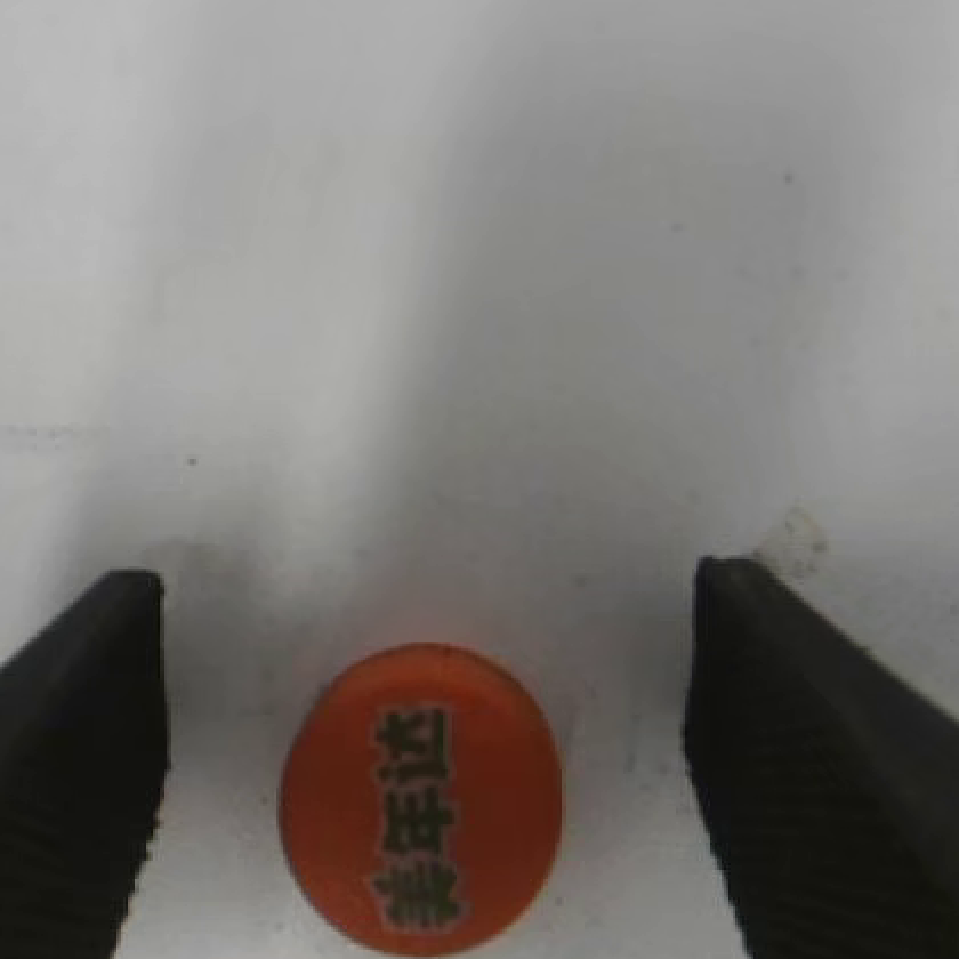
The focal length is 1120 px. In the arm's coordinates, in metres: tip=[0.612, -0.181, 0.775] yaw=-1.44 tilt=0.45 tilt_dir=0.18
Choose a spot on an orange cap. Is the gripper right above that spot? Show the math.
Orange cap: pixel (421, 829)
Spot straight below the gripper: (432, 652)
Gap right in the picture ≈ -0.001 m
Gap up in the picture ≈ -0.016 m
Picture right, in the arm's axes = (cos(yaw), sin(yaw)) = (cos(-1.44), sin(-1.44)) = (0.130, -0.991)
Picture up, in the arm's axes = (-sin(yaw), cos(yaw)) = (0.991, 0.130)
Move = gap right × picture right + gap up × picture up = -0.001 × (0.130, -0.991) + (-0.016) × (0.991, 0.130) = (-0.016, -0.001) m
Target = tip + move = (0.612, -0.181) + (-0.016, -0.001) = (0.596, -0.182) m
Distance to move = √((-0.016)² + (-0.001)²) = 0.016 m
Lined up (within 0.02 m)? 0.016 < 0.02, so yes
